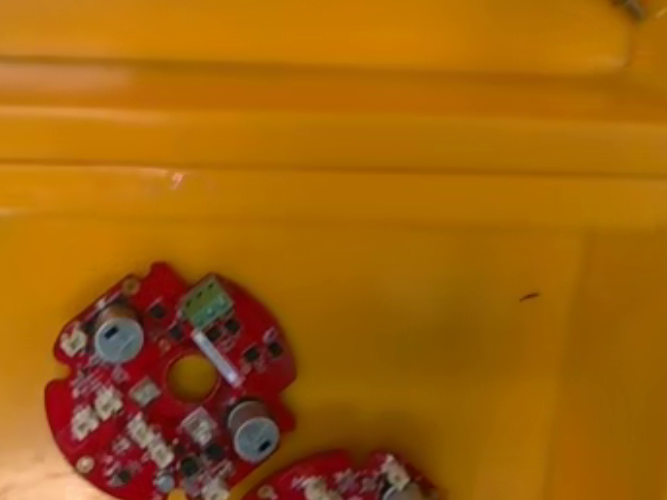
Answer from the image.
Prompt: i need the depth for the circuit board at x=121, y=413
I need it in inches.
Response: 10.9 in

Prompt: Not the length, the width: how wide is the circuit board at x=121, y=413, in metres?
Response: 0.091 m

